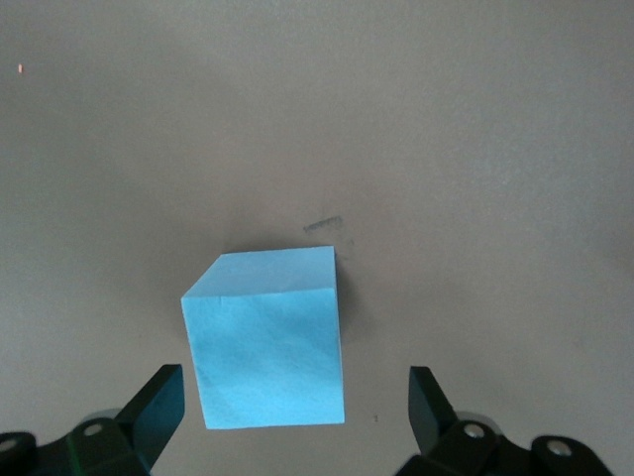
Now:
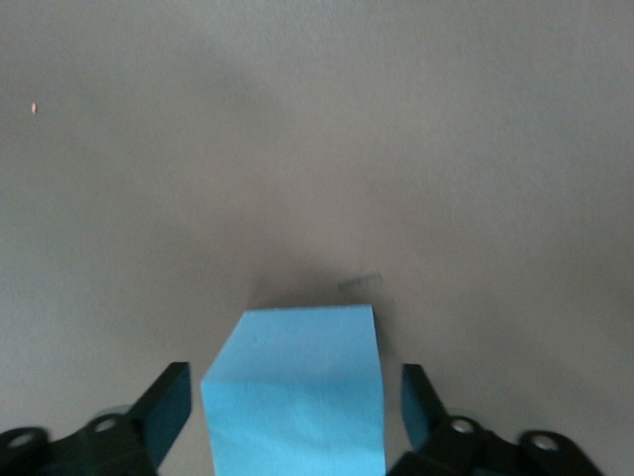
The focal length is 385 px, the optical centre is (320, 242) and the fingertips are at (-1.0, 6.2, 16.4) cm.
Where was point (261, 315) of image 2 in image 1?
[235, 256]
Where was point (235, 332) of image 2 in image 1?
[212, 267]
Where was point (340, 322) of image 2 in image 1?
[304, 257]
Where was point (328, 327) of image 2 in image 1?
[293, 261]
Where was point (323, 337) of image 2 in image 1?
[288, 267]
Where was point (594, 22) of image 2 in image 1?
out of view
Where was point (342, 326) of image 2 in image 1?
[305, 260]
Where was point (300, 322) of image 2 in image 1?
[269, 259]
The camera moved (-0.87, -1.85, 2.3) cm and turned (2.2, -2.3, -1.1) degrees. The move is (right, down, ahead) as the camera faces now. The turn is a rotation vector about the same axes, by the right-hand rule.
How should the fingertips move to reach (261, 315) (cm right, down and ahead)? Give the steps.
In image 1: (235, 256)
Lens distortion: small
Corrected for the turn = (235, 256) rotated by (-2.2, 2.3, 1.1) degrees = (251, 269)
Disparity in y = 269 - 315 = -46 px
Pixels from centre = 269 - 242 = 27 px
Depth = (focal length * move down - pixels from centre * move ahead) / disparity = (385 * (-1.85) - 27 * 2.3) / (-46) = (-712.25 - 62.1) / (-46) = -774.35 / (-46) = 16.8 cm
Right of the camera = (x - centre x) * depth / focal length = (261 - 320) * 16.8 / 385 = -2.6 cm
Down from the camera = (y - centre y) * depth / focal length = (315 - 242) * 16.8 / 385 = 3.2 cm
Offset = (right, down, depth) - fingertips = (-2.6, 3.2, 16.8) - (-1.0, 6.2, 16.4) = (-1.6, -3.0, 0.4) cm
Between the fingers? no
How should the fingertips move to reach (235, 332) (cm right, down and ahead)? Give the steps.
In image 1: (212, 267)
Lens distortion: small
Corrected for the turn = (212, 267) rotated by (-2.2, 2.3, 1.1) degrees = (228, 280)
Disparity in y = 280 - 332 = -52 px
Pixels from centre = 280 - 242 = 38 px
Depth = (focal length * move down - pixels from centre * move ahead) / disparity = (385 * (-1.85) - 38 * 2.3) / (-52) = (-712.25 - 87.4) / (-52) = -799.65 / (-52) = 15.4 cm
Right of the camera = (x - centre x) * depth / focal length = (235 - 320) * 15.4 / 385 = -3.4 cm
Down from the camera = (y - centre y) * depth / focal length = (332 - 242) * 15.4 / 385 = 3.6 cm
Offset = (right, down, depth) - fingertips = (-3.4, 3.6, 15.4) - (-1.0, 6.2, 16.4) = (-2.4, -2.6, -1.0) cm
Between the fingers? no
